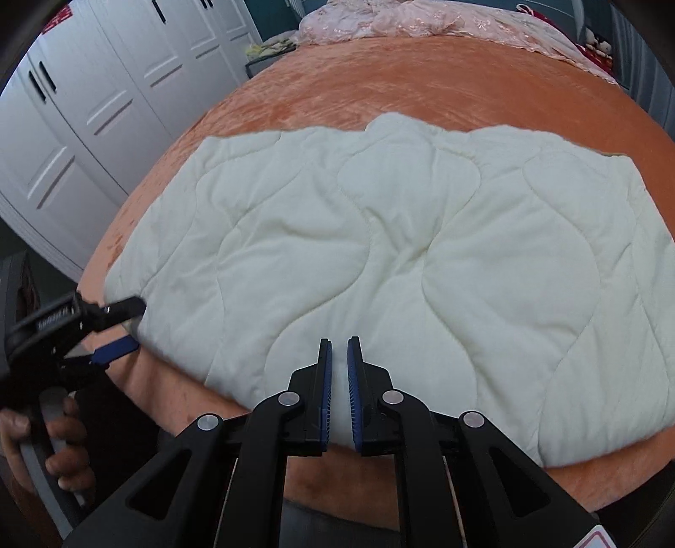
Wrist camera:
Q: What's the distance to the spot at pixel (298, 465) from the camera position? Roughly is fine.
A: The spot at pixel (298, 465) sits 12 cm from the camera.
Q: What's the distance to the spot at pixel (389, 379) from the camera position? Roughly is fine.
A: The spot at pixel (389, 379) sits 9 cm from the camera.
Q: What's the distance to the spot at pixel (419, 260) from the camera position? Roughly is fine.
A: The spot at pixel (419, 260) sits 15 cm from the camera.
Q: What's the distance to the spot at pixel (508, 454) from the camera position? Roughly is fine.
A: The spot at pixel (508, 454) sits 5 cm from the camera.
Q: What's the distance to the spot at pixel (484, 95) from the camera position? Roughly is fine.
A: The spot at pixel (484, 95) sits 27 cm from the camera.
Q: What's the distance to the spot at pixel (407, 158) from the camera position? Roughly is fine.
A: The spot at pixel (407, 158) sits 18 cm from the camera.
